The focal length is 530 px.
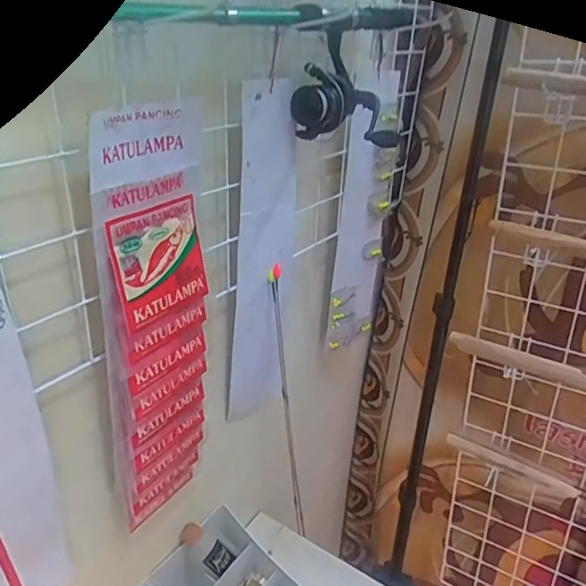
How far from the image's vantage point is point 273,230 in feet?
2.046

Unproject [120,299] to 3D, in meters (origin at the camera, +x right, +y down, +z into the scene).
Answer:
(-0.142, 0.006, 0.440)

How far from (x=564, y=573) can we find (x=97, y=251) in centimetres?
89.7

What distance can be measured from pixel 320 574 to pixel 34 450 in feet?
1.580

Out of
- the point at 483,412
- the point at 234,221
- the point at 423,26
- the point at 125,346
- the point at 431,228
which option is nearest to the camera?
the point at 125,346

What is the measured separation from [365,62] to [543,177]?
0.291 metres

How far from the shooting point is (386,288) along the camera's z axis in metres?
0.982

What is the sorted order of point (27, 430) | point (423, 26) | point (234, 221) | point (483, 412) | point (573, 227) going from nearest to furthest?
point (27, 430) < point (234, 221) < point (573, 227) < point (423, 26) < point (483, 412)

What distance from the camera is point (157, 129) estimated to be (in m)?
0.440

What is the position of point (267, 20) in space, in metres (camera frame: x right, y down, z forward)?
(-0.024, -0.256, 0.500)

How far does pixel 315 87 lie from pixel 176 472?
0.443m

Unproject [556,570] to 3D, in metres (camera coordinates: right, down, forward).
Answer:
(0.433, 0.457, 0.879)

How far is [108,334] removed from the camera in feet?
1.470

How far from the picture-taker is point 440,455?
3.438ft

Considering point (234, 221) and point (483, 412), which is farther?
point (483, 412)

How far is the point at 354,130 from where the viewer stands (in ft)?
2.256

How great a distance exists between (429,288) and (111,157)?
589 mm

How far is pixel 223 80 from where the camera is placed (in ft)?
1.612

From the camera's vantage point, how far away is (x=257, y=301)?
636 millimetres

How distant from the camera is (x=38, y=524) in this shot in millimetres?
458

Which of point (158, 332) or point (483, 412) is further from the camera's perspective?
point (483, 412)

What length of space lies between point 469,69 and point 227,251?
0.469 metres

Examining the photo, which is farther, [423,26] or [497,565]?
[497,565]
